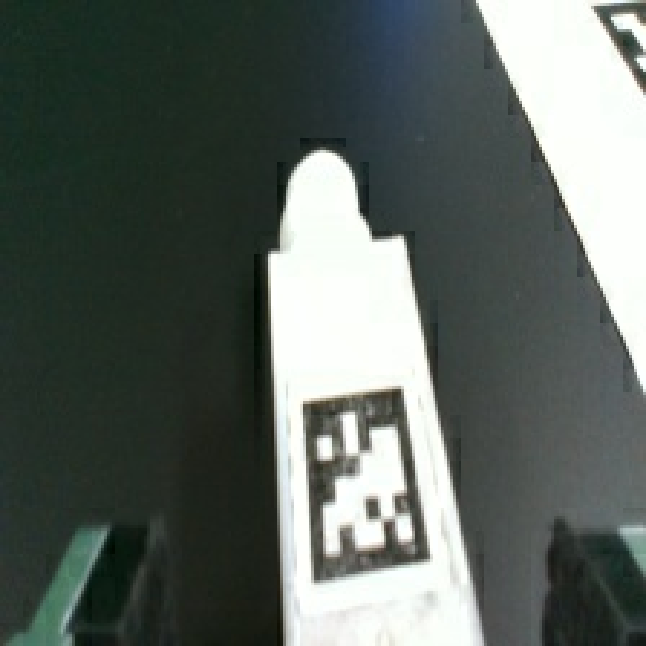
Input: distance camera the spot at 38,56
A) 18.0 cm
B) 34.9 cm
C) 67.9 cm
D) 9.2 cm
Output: A
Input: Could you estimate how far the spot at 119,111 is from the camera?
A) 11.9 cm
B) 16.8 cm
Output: B
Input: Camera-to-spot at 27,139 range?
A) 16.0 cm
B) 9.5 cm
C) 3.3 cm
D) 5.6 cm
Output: A
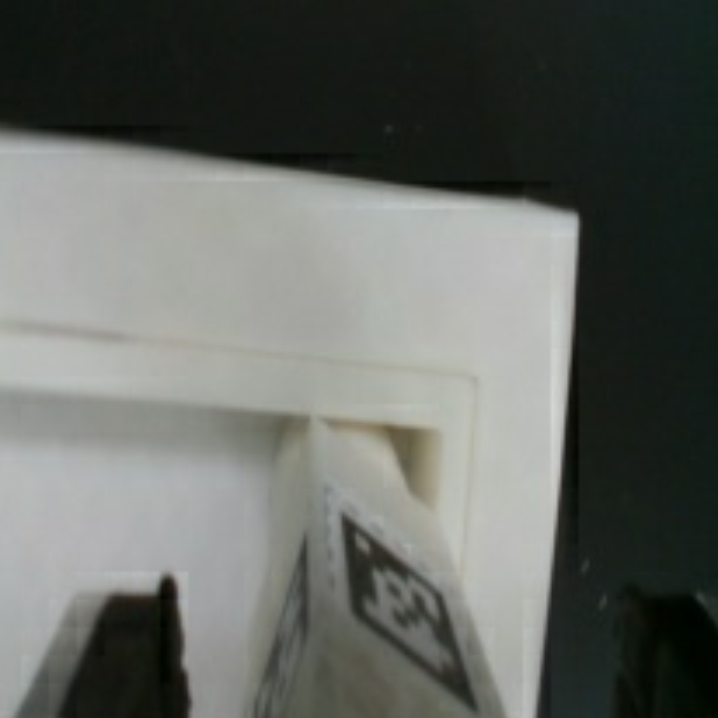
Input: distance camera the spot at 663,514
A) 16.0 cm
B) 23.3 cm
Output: A
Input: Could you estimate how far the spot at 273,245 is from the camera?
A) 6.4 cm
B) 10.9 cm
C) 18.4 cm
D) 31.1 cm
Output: B
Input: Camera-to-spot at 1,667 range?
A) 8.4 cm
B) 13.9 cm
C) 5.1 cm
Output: B
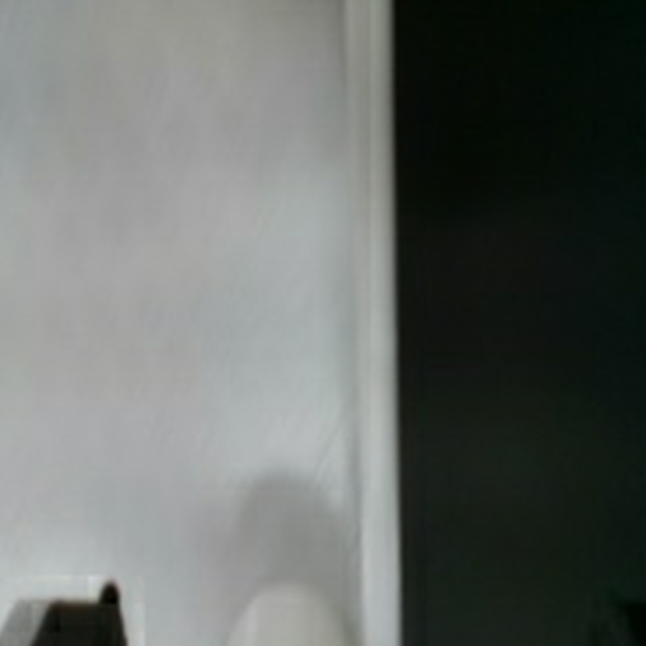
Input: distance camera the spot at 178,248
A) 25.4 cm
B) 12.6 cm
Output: B
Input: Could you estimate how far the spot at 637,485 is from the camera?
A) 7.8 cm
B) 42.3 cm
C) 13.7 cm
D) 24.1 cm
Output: C
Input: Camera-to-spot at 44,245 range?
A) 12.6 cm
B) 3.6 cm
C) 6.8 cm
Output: A
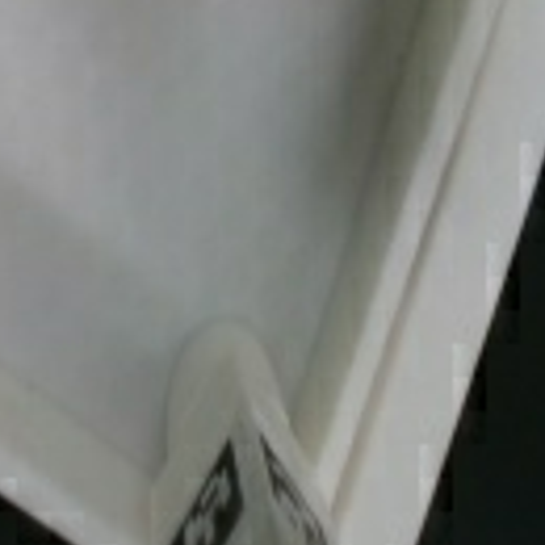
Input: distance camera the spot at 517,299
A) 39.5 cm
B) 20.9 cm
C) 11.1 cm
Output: B
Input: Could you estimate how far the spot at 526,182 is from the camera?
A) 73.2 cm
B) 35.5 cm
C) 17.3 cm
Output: C
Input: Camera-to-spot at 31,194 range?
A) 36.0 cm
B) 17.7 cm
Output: B
